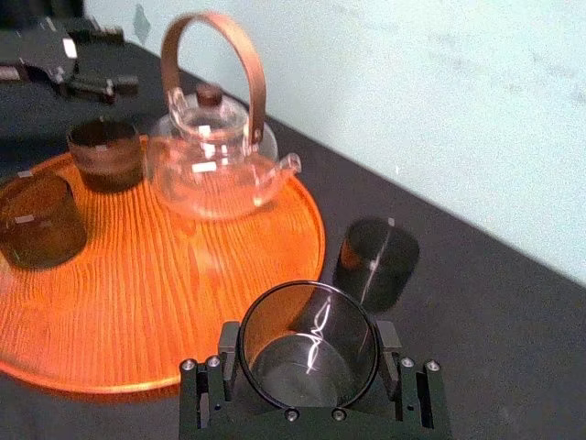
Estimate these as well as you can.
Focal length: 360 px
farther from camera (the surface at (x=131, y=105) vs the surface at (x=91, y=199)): The surface at (x=131, y=105)
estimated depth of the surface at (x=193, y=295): 313 mm
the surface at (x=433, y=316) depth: 329 mm
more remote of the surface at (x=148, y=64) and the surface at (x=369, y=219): The surface at (x=148, y=64)
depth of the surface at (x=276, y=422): 126 mm
